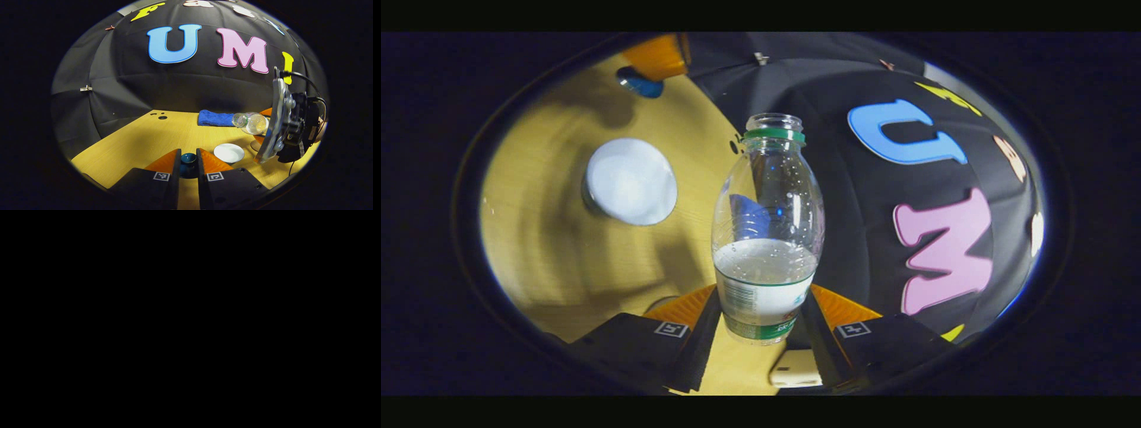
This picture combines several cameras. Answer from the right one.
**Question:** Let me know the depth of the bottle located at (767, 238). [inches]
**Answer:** 3.6 in from the camera.

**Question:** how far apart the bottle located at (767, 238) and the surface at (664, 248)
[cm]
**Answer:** That's roughly 14.5 cm.

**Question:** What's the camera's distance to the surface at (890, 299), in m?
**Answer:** I'd say 0.361 m.

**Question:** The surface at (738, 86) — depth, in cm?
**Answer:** It's about 47.5 cm away.

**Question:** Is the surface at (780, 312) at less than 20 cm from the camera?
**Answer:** yes

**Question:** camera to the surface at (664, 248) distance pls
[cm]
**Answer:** About 18.5 cm.

